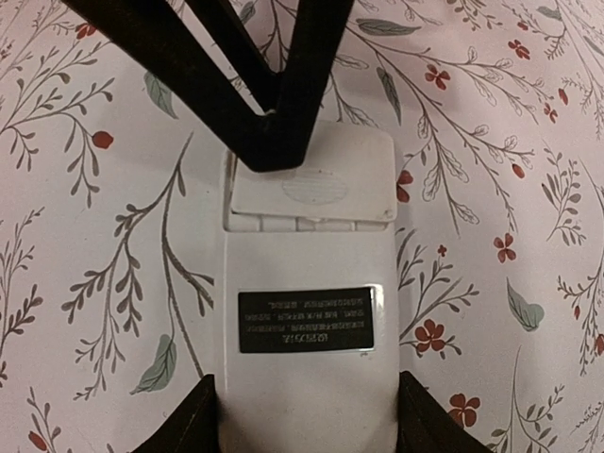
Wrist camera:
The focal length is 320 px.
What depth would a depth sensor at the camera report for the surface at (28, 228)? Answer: about 0.101 m
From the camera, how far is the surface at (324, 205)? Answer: about 0.093 m
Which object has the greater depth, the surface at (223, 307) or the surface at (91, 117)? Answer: the surface at (91, 117)
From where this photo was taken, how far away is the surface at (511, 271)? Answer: about 0.114 m
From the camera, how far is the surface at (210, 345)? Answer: about 0.099 m
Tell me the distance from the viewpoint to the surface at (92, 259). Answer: about 0.102 m
